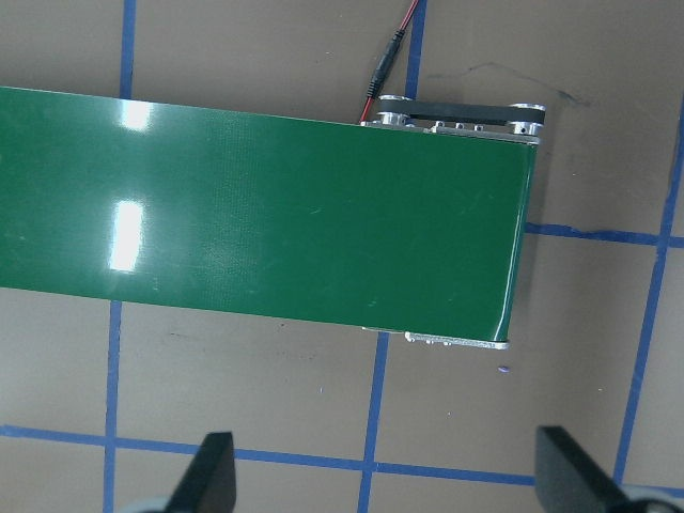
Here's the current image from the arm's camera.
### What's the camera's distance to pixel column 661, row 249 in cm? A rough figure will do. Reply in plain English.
The camera is 44 cm from pixel column 661, row 249.

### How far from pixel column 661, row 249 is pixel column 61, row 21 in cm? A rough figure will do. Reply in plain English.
Approximately 56 cm.

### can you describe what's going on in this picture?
a green conveyor belt runs in from the left and ends around the middle of a plain floor marked with a grid of blue lines. a black drive belt and a cable are at its far side, and two dark gripper fingers poke in at the bottom. nothing is being held.

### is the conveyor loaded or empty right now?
empty

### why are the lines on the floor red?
the lines on the floor are actually blue, not red.

